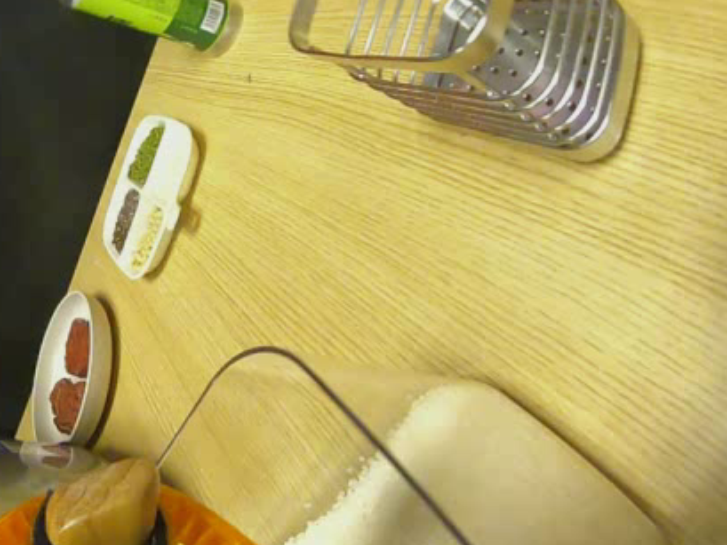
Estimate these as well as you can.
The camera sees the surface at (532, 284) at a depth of two hundred twenty-one millimetres.
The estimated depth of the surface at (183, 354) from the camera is four hundred twenty-seven millimetres.
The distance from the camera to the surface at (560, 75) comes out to one hundred seventy-three millimetres.
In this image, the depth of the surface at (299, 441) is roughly two hundred ninety-nine millimetres.
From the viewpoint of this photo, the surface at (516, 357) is two hundred twenty millimetres away.
